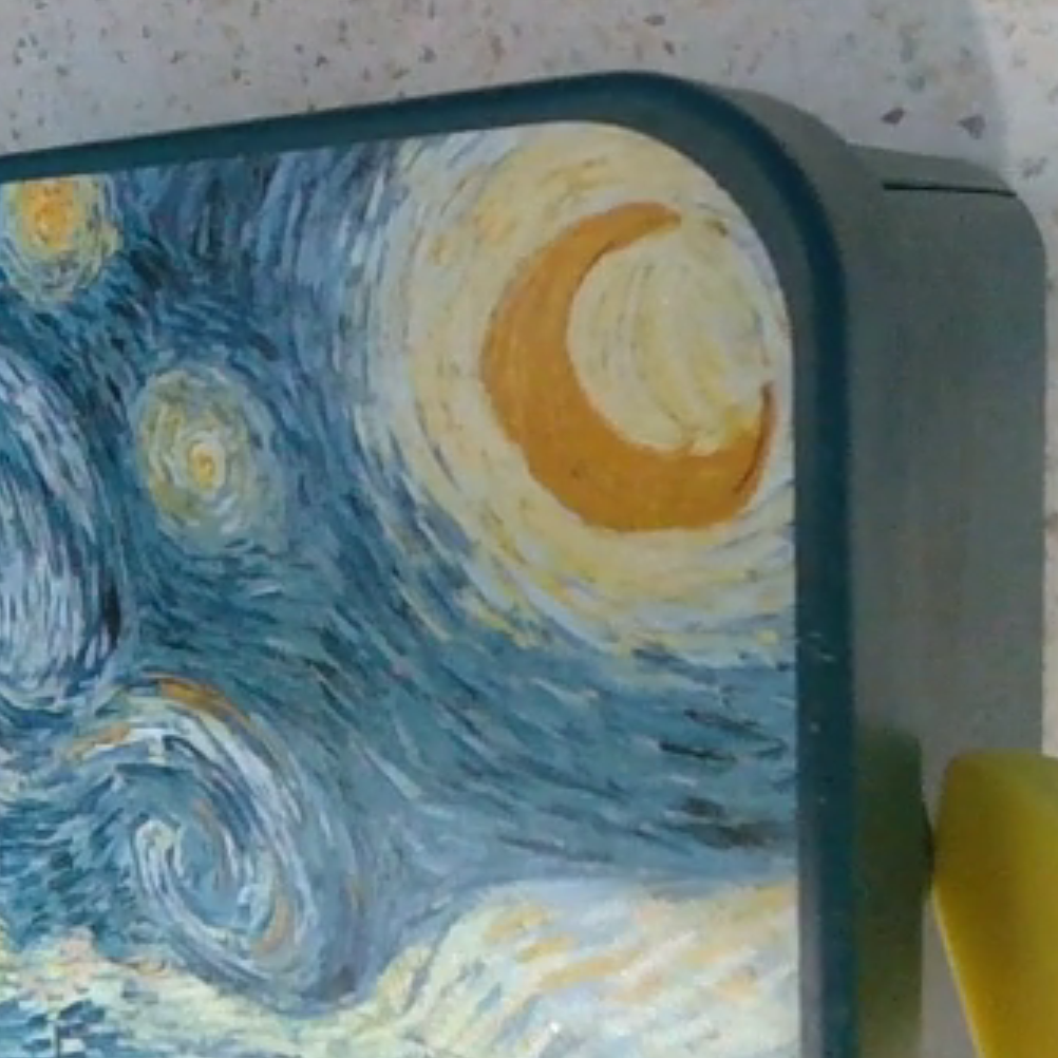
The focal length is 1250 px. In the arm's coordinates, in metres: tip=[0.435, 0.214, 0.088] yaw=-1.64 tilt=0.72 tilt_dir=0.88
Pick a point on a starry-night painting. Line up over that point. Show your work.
Starry-night painting: pixel (267, 546)
Spot straight below the gripper: (399, 815)
Offset right in the image ≈ -0.011 m
Offset up in the image ≈ 0.019 m
Image right, in the arm's axes = (cos(yaw), sin(yaw)) = (cos(-1.64), sin(-1.64)) = (-0.069, -0.998)
Image up, in the arm's axes = (-sin(yaw), cos(yaw)) = (0.998, -0.069)
Move = offset right × image right + offset up × image up = -0.011 × (-0.069, -0.998) + 0.019 × (0.998, -0.069) = (0.020, 0.010) m
Goal = tip + move = (0.435, 0.214) + (0.020, 0.010) = (0.455, 0.224) m
Length of the move = √(0.020² + 0.010²) = 0.022 m
Lined up before the move (within 0.02 m)? 0.022 ≥ 0.02, so no
